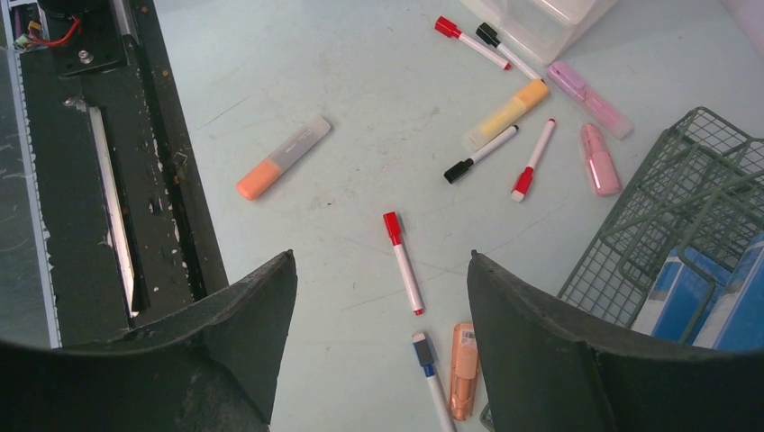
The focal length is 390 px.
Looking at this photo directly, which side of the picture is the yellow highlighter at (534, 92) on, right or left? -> right
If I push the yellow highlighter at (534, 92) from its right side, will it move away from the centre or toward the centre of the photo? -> toward the centre
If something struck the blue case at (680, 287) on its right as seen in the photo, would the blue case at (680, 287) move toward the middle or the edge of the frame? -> the middle
